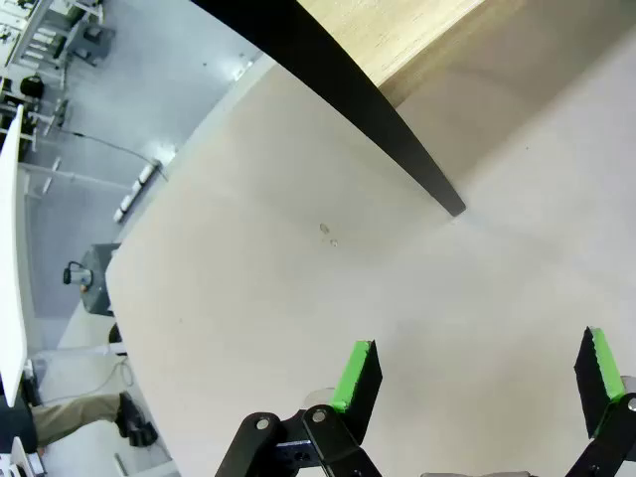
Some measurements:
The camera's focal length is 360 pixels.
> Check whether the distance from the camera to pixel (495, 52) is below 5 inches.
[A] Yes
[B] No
B
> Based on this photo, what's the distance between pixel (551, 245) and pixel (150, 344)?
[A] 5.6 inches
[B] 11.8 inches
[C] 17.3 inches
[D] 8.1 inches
B
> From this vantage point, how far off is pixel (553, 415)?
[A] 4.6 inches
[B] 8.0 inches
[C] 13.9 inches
B
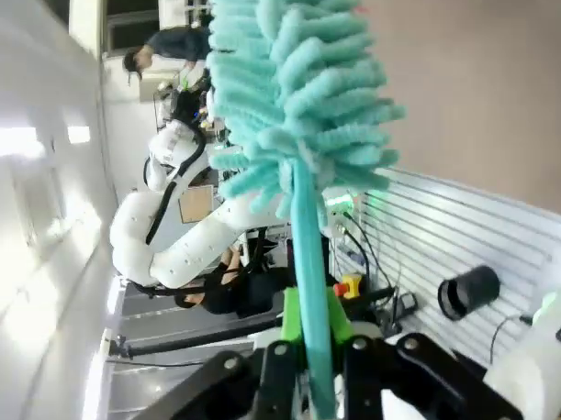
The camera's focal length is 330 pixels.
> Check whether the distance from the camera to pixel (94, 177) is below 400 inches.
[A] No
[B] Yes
B
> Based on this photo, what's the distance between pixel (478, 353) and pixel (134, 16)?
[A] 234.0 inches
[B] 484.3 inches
A
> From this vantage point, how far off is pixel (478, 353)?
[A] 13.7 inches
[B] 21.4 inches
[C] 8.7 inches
B
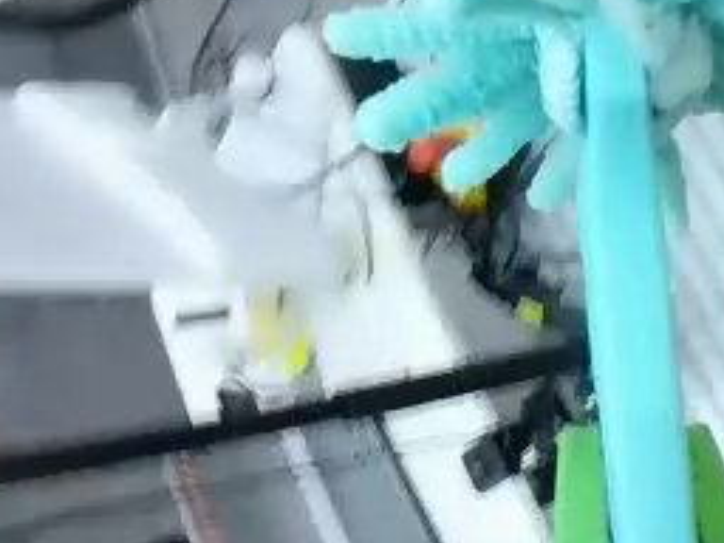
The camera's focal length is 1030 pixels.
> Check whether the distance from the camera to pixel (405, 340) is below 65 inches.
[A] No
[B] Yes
B
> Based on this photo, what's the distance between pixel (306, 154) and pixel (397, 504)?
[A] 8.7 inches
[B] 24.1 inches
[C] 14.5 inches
C
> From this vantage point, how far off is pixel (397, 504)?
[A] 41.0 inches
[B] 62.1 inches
A
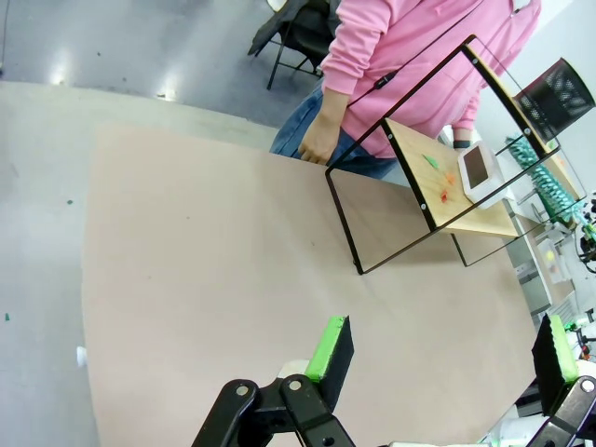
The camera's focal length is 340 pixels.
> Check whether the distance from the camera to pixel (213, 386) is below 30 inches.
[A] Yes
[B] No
A
